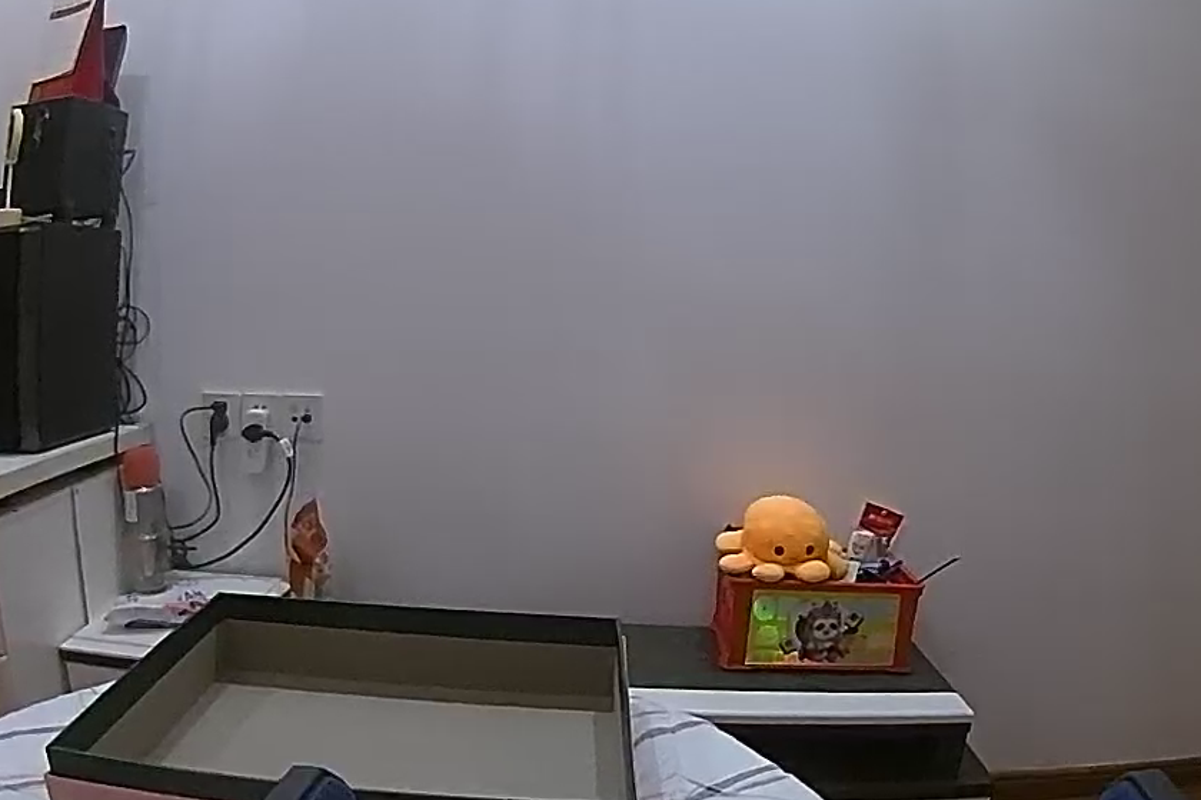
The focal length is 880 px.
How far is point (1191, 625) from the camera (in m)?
1.79
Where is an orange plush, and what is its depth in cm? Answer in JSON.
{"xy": [779, 539], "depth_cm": 140.3}
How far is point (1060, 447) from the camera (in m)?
1.65
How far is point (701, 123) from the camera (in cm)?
142.0
